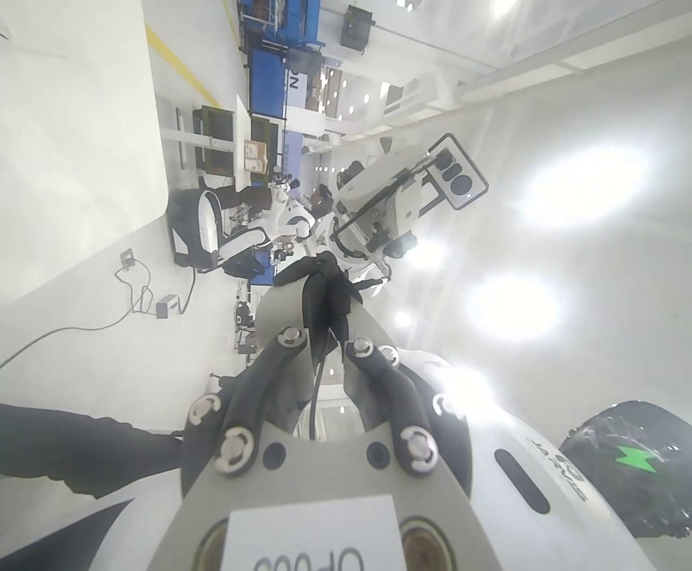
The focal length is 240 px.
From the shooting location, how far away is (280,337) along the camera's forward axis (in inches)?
3.81

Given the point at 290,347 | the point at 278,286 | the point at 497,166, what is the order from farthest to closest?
the point at 497,166
the point at 278,286
the point at 290,347

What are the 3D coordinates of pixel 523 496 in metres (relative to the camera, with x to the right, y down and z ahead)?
(0.230, 0.256, 0.291)

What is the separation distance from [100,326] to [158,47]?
198.3cm

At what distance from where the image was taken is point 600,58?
293.5 cm

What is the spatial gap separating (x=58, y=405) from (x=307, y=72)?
19.942 feet

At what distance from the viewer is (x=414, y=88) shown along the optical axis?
5.031 m

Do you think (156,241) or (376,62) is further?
(376,62)

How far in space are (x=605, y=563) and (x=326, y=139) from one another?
796.2 centimetres

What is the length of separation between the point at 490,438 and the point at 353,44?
6315mm

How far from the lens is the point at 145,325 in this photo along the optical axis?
1.747 metres

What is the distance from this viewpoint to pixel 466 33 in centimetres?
437.6

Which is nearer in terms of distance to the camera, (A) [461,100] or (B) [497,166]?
(B) [497,166]

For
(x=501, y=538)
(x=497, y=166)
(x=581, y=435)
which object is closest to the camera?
(x=501, y=538)

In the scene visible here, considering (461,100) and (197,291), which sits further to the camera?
(461,100)

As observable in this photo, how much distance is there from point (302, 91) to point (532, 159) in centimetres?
452.7

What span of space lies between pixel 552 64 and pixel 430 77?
2.140 metres

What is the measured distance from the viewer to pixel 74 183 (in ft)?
0.848

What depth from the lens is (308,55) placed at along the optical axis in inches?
180.37

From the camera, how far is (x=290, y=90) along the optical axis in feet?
16.540

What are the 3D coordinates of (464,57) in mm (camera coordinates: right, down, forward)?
(2445, -4204, 4484)

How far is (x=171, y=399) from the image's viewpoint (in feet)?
7.479

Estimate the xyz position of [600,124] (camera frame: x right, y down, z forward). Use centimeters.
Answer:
(330.1, -195.5, 296.4)
